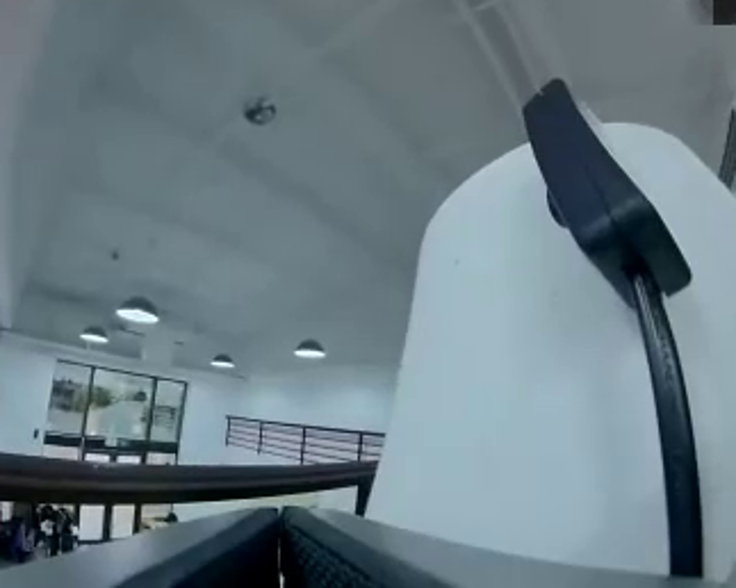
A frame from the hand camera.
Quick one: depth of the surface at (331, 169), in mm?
Approximately 3729 millimetres
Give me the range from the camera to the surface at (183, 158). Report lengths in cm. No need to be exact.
Approximately 325 centimetres
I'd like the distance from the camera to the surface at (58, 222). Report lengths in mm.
Approximately 3608 millimetres
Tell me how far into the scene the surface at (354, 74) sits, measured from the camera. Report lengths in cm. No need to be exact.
Approximately 270 centimetres
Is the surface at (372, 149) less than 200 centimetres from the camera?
No
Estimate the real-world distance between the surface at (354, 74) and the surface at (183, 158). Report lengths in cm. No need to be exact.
Approximately 195 centimetres
